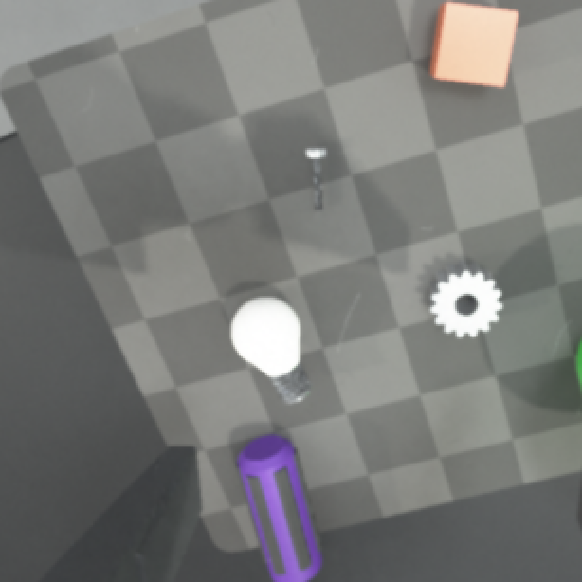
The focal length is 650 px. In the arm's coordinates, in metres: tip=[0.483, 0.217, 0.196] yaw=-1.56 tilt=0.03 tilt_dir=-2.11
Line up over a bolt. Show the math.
Bolt: pixel (317, 173)
Spot straight below the gripper: (383, 303)
Error right in the picture ≈ -0.025 m
Error up in the picture ≈ 0.054 m
Picture right, in the arm's axes = (cos(yaw), sin(yaw)) = (cos(-1.56), sin(-1.56)) = (0.011, -1.000)
Picture up, in the arm's axes = (-sin(yaw), cos(yaw)) = (1.000, 0.011)
Move = error right * picture right + error up * picture up = -0.025 * (0.011, -1.000) + 0.054 * (1.000, 0.011) = (0.054, 0.026) m
New position = tip + move = (0.483, 0.217) + (0.054, 0.026) = (0.537, 0.243) m
Distance to move = sqrt(0.054^2 + 0.026^2) = 0.060 m
Lined up before moving (within 0.02 m)? 0.060 >= 0.02, so no
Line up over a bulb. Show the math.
Bulb: pixel (272, 344)
Spot straight below the gripper: (383, 303)
Error right in the picture ≈ -0.042 m
Error up in the picture ≈ -0.006 m
Picture right, in the arm's axes = (cos(yaw), sin(yaw)) = (cos(-1.56), sin(-1.56)) = (0.011, -1.000)
Picture up, in the arm's axes = (-sin(yaw), cos(yaw)) = (1.000, 0.011)
Move = error right * picture right + error up * picture up = -0.042 * (0.011, -1.000) + (-0.006) * (1.000, 0.011) = (-0.006, 0.042) m
New position = tip + move = (0.483, 0.217) + (-0.006, 0.042) = (0.477, 0.259) m
Distance to move = sqrt((-0.006)^2 + 0.042^2) = 0.042 m
Lined up before moving (within 0.02 m)? 0.042 >= 0.02, so no
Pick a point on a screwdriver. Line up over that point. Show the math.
Screwdriver: pixel (283, 516)
Spot straight below the gripper: (383, 303)
Error right in the picture ≈ -0.041 m
Error up in the picture ≈ -0.087 m
Picture right, in the arm's axes = (cos(yaw), sin(yaw)) = (cos(-1.56), sin(-1.56)) = (0.011, -1.000)
Picture up, in the arm's axes = (-sin(yaw), cos(yaw)) = (1.000, 0.011)
Move = error right * picture right + error up * picture up = -0.041 * (0.011, -1.000) + (-0.087) * (1.000, 0.011) = (-0.087, 0.040) m
New position = tip + move = (0.483, 0.217) + (-0.087, 0.040) = (0.396, 0.257) m
Distance to move = sqrt((-0.087)^2 + 0.040^2) = 0.096 m
Lined up before moving (within 0.02 m)? 0.096 >= 0.02, so no
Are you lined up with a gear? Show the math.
Gear: pixel (465, 309)
Spot straight below the gripper: (383, 303)
Error right in the picture ≈ 0.032 m
Error up in the picture ≈ 0.001 m
Picture right, in the arm's axes = (cos(yaw), sin(yaw)) = (cos(-1.56), sin(-1.56)) = (0.011, -1.000)
Picture up, in the arm's axes = (-sin(yaw), cos(yaw)) = (1.000, 0.011)
Move = error right * picture right + error up * picture up = 0.032 * (0.011, -1.000) + 0.001 * (1.000, 0.011) = (0.001, -0.032) m
New position = tip + move = (0.483, 0.217) + (0.001, -0.032) = (0.484, 0.185) m
Distance to move = sqrt(0.001^2 + (-0.032)^2) = 0.032 m
Lined up (within 0.02 m)? 0.032 >= 0.02, so no
